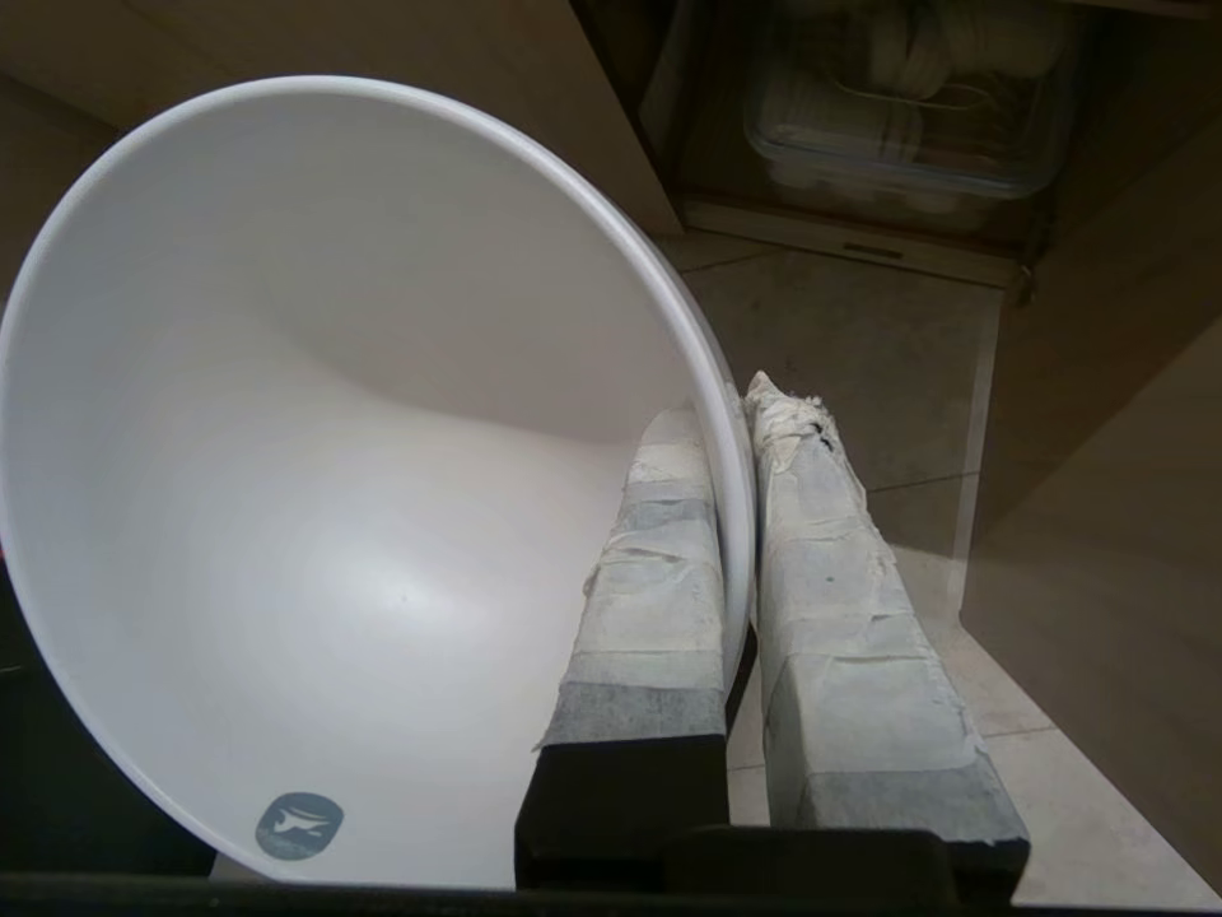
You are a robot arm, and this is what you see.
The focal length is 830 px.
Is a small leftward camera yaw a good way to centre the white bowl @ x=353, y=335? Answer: yes
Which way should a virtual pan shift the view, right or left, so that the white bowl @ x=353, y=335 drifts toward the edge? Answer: right
